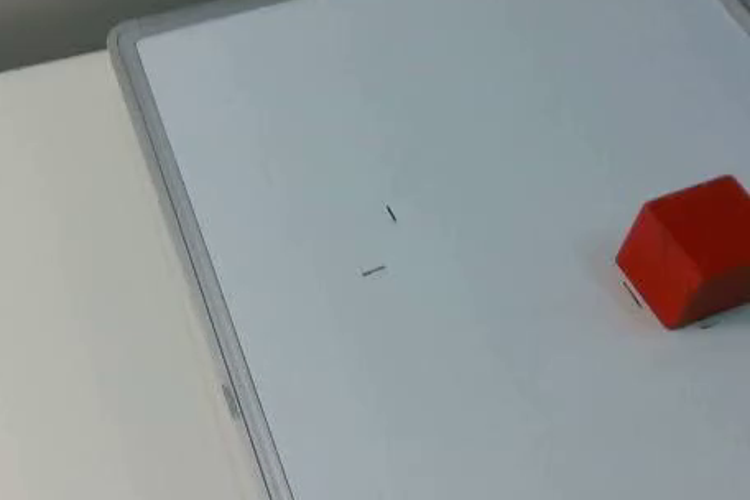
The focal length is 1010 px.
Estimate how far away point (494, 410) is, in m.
0.501
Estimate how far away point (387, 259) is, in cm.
55.5
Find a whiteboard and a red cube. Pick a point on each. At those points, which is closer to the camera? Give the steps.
Whiteboard: pixel (412, 162), depth: about 59.3 cm
Red cube: pixel (681, 257), depth: about 48.8 cm
Comparison: 48.8 < 59.3
Closer to the camera: red cube
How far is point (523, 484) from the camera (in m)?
0.479
